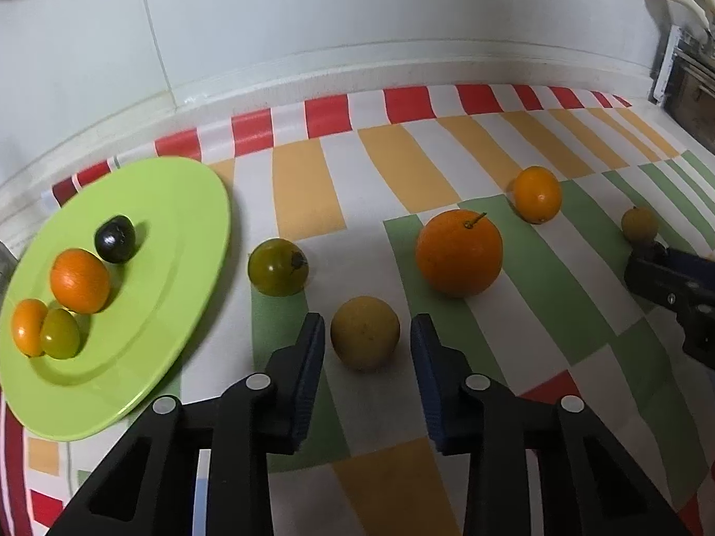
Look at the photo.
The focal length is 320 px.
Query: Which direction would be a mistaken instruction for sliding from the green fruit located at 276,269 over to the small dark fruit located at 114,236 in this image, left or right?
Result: Right.
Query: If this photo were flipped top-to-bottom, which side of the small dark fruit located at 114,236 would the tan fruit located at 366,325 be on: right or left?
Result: Right.
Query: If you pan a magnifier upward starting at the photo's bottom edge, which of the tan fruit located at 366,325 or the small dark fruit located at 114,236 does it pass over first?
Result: The tan fruit.
